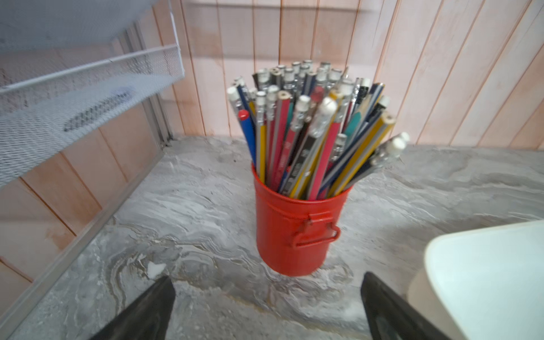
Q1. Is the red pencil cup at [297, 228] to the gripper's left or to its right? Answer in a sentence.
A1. To line up with the red pencil cup at [297, 228], the gripper must shift right.

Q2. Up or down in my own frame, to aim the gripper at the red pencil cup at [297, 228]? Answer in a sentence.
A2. In gripper coordinates, pointing straight at the red pencil cup at [297, 228] requires the gripper to move down.

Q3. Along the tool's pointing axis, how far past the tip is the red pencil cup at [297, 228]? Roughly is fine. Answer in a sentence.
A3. Only counting the approach direction, the red pencil cup at [297, 228] is forward of the fingertip plane by 62 millimeters.

